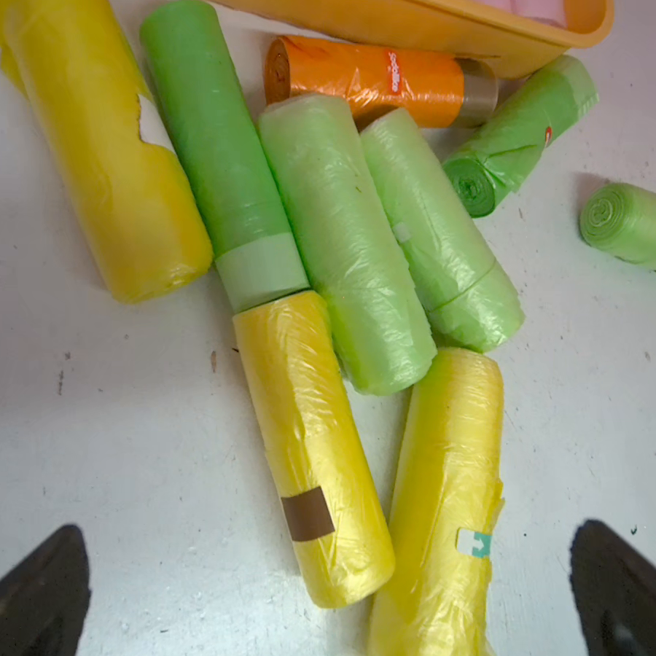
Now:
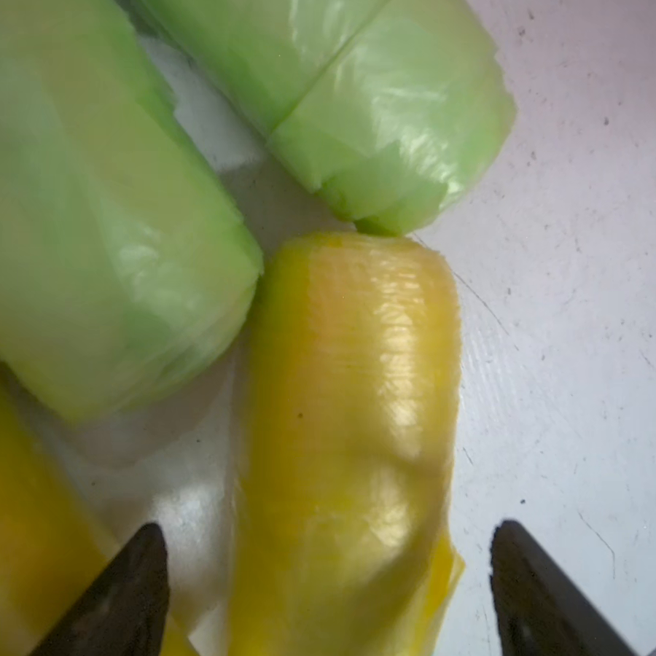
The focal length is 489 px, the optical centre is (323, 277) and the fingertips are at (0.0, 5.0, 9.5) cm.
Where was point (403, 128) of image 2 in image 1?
[487, 312]
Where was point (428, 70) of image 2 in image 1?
[497, 296]
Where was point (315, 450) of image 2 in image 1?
[451, 424]
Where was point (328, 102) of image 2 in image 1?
[464, 300]
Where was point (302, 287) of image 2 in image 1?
[449, 361]
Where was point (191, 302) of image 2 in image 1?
[420, 355]
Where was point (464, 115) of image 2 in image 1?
[508, 313]
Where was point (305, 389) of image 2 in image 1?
[449, 397]
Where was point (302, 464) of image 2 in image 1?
[445, 431]
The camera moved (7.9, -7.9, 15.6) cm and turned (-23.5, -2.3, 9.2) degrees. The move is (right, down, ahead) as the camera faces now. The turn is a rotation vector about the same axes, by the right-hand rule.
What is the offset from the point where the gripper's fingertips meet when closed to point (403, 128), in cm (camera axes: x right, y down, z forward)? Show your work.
In image 1: (487, 312)
Lens distortion: small
Corrected for the turn = (487, 312) rotated by (23.5, 2.3, -9.2) degrees = (508, 73)
Disparity in x = 508 - 403 = 105 px
Pixels from centre = 508 - 323 = 185 px
Depth = (focal length * move right - pixels from centre * move ahead) / disparity = (489 * 7.9 - 185 * 15.6) / 105 = (3863.1 - 2886) / 105 = 977.1 / 105 = 9.3 cm
Right of the camera ~ 1.5 cm
Down from the camera ~ -2.6 cm
From the fingertips = (right, down, depth) - fingertips = (1.5, -2.6, 9.3) - (0.0, 5.0, 9.5) = (1.5, -7.6, -0.2) cm
Is that point where the fingertips would close? no
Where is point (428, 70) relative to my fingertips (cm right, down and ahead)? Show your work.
In image 1: (497, 296)
Lens distortion: small
Corrected for the turn = (497, 296) rotated by (23.5, 2.3, -9.2) degrees = (519, 52)
Disparity in x = 519 - 428 = 91 px
Pixels from centre = 519 - 323 = 196 px
Depth = (focal length * move right - pixels from centre * move ahead) / disparity = (489 * 7.9 - 196 * 15.6) / 91 = (3863.1 - 3057.6) / 91 = 805.5 / 91 = 8.9 cm
Right of the camera ~ 1.9 cm
Down from the camera ~ -3.5 cm
From the fingertips = (right, down, depth) - fingertips = (1.9, -3.5, 8.9) - (0.0, 5.0, 9.5) = (1.9, -8.5, -0.6) cm
Is that point where the fingertips would close? no
